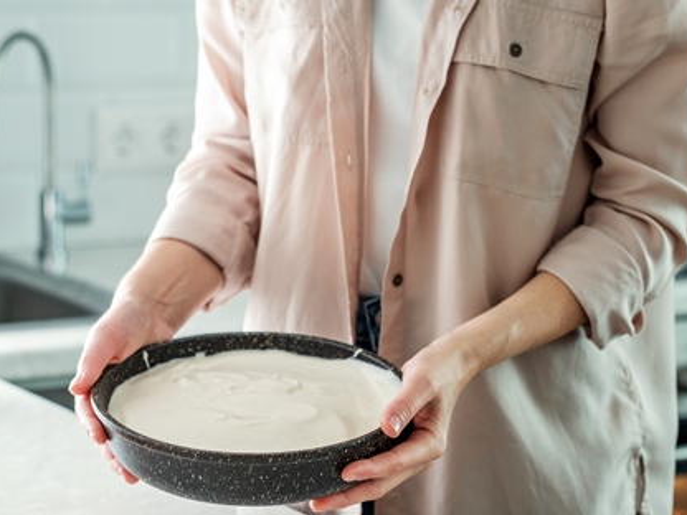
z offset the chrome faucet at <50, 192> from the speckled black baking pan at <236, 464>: 1.34 meters
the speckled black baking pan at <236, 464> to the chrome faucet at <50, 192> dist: 1.42 meters
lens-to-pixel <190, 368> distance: 2.10 meters
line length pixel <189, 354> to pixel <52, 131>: 1.17 meters
